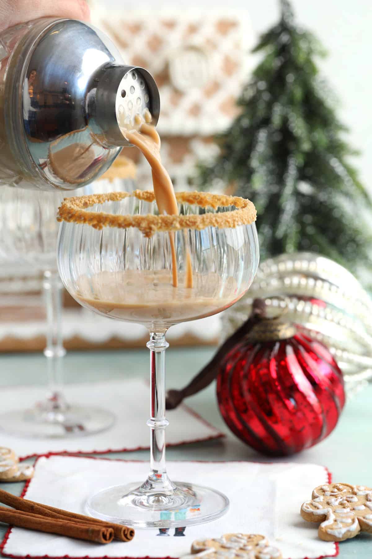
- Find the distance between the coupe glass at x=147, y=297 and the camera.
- 56.1 cm.
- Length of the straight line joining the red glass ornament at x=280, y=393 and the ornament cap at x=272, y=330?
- 4.2 cm.
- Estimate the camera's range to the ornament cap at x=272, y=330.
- 68.2 cm.
